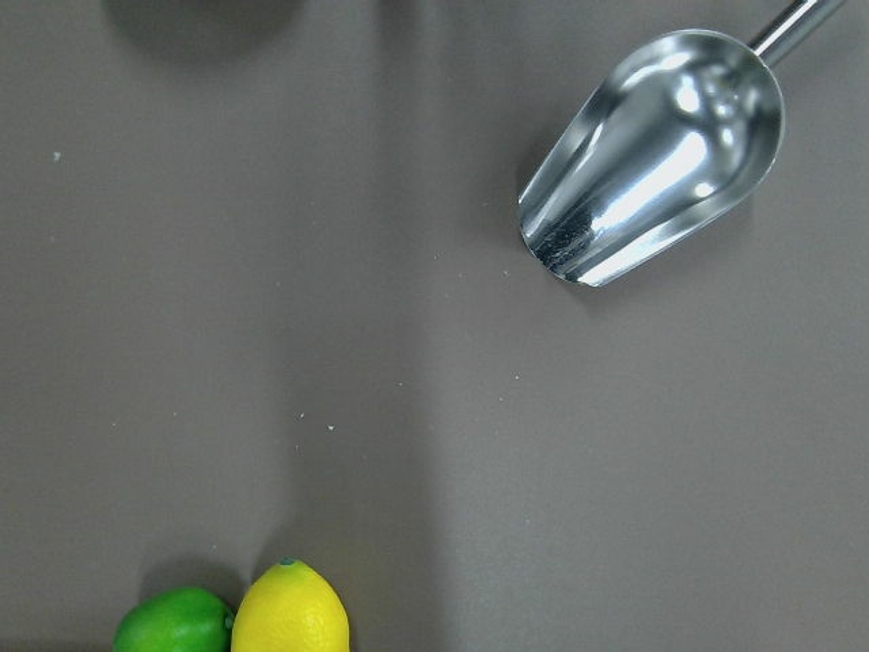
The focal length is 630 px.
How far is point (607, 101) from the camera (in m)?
0.338
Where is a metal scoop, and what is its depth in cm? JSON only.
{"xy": [674, 141], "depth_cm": 34.1}
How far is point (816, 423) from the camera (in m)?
0.359
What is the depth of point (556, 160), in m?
0.348
